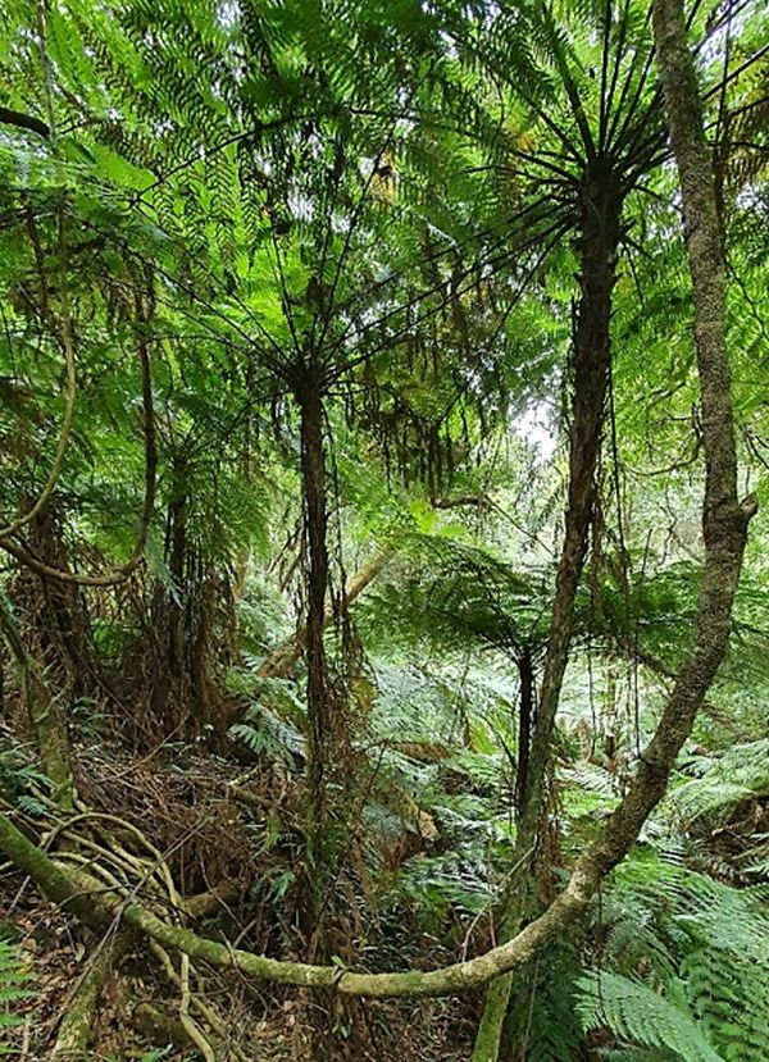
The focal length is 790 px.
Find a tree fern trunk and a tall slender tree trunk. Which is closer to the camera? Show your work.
Tree fern trunk: at (315, 634), depth ~ 352.9 cm
Tall slender tree trunk: at (576, 548), depth ~ 314.0 cm
Compare the depths: 314.0 < 352.9
Answer: tall slender tree trunk
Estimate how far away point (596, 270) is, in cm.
312.1
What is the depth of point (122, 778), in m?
4.458
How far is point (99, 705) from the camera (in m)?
5.074
